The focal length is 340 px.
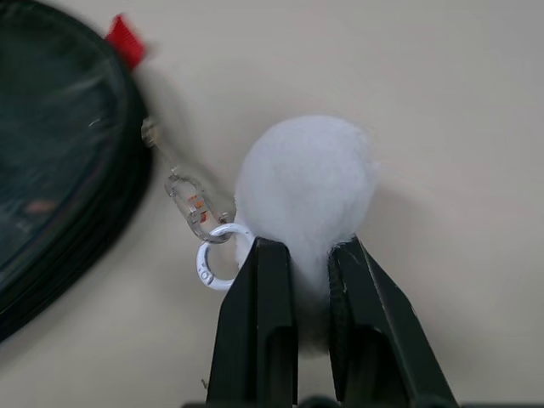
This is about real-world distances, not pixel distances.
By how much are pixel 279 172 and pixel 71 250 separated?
9.0 centimetres

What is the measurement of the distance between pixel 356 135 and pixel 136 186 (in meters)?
0.094

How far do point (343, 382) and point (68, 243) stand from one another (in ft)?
0.354

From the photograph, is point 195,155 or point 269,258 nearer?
point 269,258

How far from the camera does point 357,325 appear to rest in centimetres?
6.0

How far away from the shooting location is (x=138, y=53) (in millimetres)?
174

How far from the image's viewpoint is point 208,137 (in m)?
0.153

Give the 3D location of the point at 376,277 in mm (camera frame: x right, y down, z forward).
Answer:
(22, 15, 68)

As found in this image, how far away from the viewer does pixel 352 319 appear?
0.202 ft

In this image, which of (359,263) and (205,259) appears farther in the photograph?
(205,259)

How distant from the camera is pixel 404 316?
2.48 inches

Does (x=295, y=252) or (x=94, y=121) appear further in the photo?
(x=94, y=121)

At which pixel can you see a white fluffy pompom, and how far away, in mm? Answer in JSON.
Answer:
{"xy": [306, 183], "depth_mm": 81}

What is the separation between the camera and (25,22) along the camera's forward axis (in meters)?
0.168

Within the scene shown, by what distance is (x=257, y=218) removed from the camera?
86 millimetres

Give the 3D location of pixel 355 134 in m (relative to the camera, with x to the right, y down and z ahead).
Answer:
(0.024, -0.019, 0.090)

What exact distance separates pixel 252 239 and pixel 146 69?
12.9 cm

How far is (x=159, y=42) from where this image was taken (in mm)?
181
